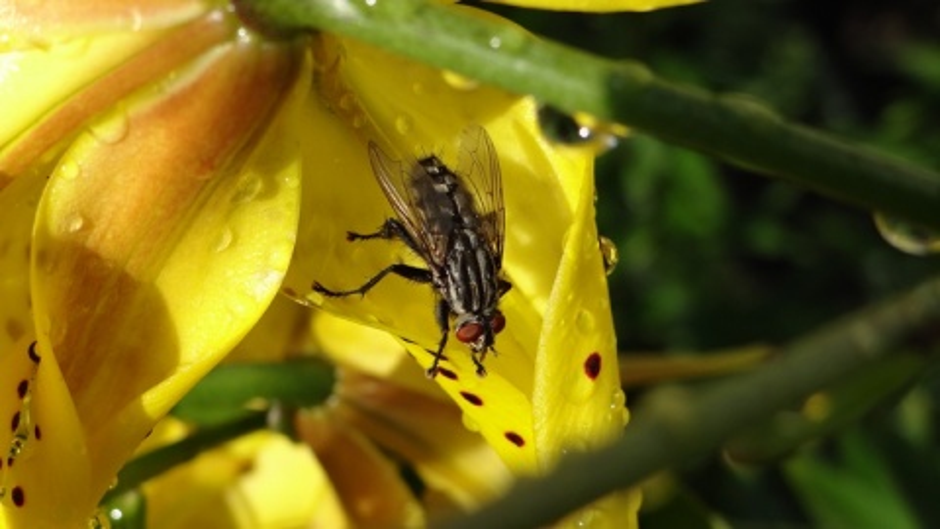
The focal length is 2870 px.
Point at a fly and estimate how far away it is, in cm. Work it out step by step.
Pixel: (447, 240)
Edge pixels: (431, 155), (478, 375)
Span in the image = √((478 − 431)² + (375 − 155)²) = 225 px
Physical span ≈ 1.2 cm
Depth = focal length × physical span ÷ span in the image = 2870 × 1.2 ÷ 225 = 15.3 cm
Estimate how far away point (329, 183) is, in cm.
15.6
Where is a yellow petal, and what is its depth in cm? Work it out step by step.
Pixel: (365, 210)
Edge pixels: (345, 42), (537, 469)
Span in the image = √((537 − 345)² + (469 − 42)²) = 468 px
Physical span ≈ 2.5 cm
Depth = focal length × physical span ÷ span in the image = 2870 × 2.5 ÷ 468 = 15.3 cm
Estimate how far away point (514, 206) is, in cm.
15.7
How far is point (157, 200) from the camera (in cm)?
15.0
